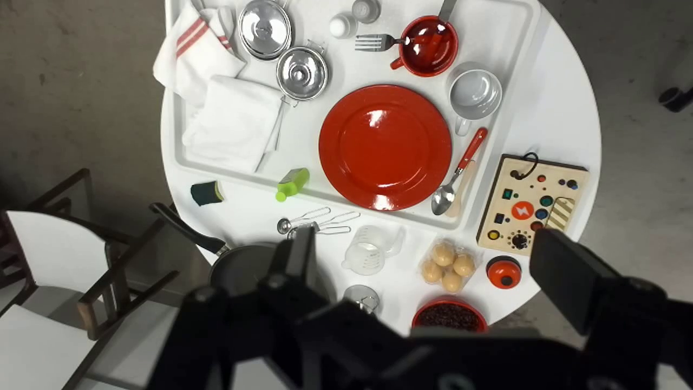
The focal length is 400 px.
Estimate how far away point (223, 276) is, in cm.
96.2
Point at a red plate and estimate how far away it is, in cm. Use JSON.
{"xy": [384, 146], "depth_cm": 77.6}
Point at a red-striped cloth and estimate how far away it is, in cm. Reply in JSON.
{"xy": [187, 71], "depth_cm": 75.1}
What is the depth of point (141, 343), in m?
1.851
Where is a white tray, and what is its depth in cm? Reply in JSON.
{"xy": [492, 43], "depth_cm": 66.0}
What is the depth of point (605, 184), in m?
1.430
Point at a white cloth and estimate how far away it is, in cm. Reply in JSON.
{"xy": [238, 124], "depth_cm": 79.3}
